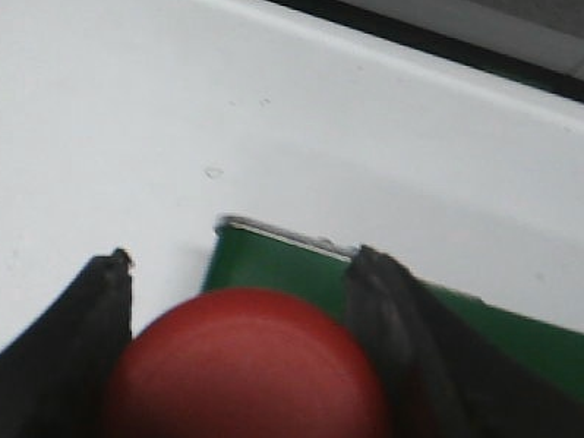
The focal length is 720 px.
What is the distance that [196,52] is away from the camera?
391 mm

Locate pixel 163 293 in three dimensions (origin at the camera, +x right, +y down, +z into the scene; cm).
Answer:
(-6.1, 3.5, 34.5)

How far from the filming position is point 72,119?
1.188 ft

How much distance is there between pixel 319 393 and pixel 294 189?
0.924 ft

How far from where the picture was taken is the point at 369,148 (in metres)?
0.394

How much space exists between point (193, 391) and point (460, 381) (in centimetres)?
3.4

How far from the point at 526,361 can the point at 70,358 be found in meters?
0.246

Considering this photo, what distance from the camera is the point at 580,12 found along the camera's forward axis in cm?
36.4

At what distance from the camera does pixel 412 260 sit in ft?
1.241

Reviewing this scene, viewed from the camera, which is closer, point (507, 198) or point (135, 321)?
point (135, 321)

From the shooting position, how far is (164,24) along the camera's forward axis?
39.2cm

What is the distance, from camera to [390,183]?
390 millimetres

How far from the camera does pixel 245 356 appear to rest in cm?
9.8

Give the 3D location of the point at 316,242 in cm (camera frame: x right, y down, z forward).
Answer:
(1.0, 0.9, 29.4)

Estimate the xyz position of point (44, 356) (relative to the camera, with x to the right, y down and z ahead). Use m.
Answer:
(-0.029, 0.016, 0.086)

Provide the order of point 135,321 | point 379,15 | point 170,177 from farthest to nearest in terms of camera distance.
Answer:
point 379,15 > point 170,177 > point 135,321

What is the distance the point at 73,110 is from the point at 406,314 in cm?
30.0

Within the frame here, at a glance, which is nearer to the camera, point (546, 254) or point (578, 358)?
point (578, 358)

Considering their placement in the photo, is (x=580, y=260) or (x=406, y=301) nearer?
(x=406, y=301)

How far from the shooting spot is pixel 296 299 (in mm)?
106

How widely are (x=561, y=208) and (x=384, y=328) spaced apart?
32.7 centimetres

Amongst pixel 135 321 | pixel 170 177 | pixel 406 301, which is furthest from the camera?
pixel 170 177
